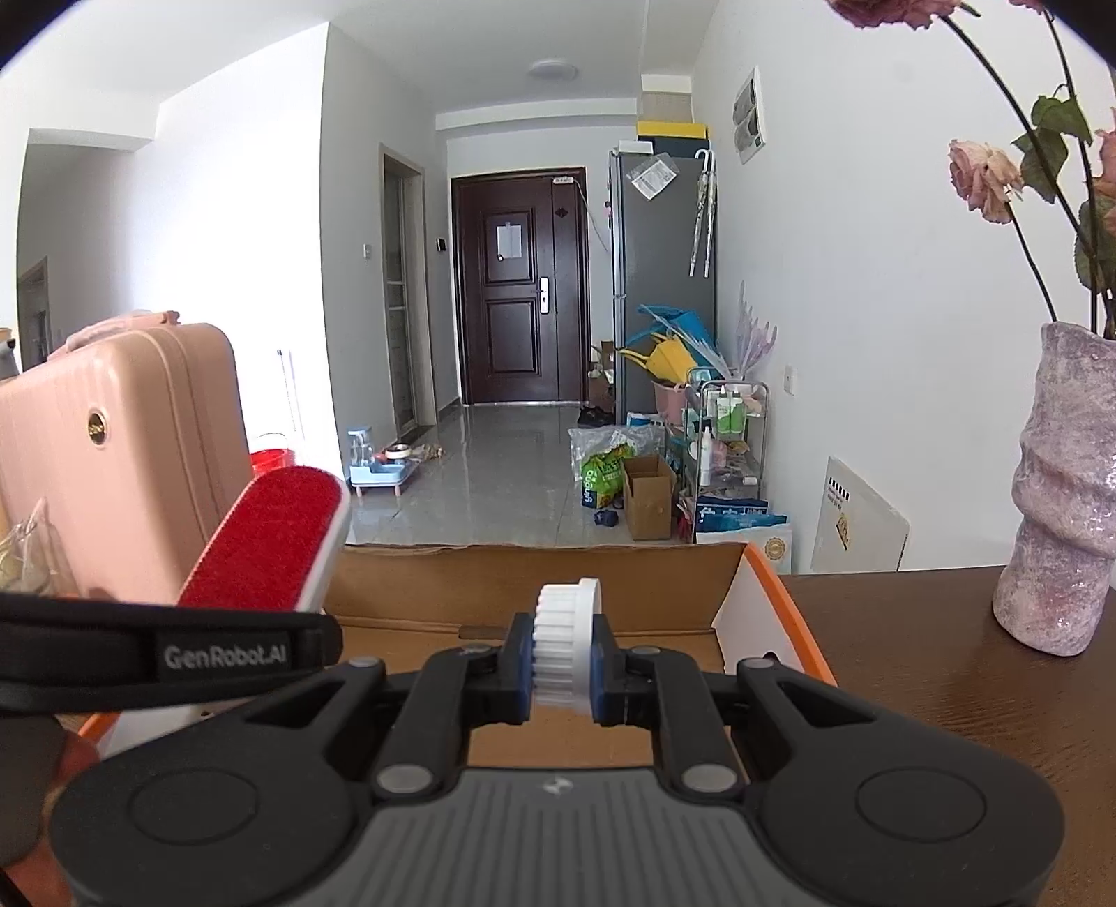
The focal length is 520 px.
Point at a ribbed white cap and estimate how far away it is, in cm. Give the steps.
Pixel: (563, 615)
Edges: (559, 706), (570, 584)
Size in the image = sqrt((570 - 559)^2 + (706 - 584)^2) = 122 px
Actual size ≈ 3.2 cm
Depth = focal length * actual size / size in the image = 520 * 3.2 / 122 = 13.6 cm
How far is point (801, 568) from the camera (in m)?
1.422
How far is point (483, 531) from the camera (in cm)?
231.1
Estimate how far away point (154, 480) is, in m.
0.288
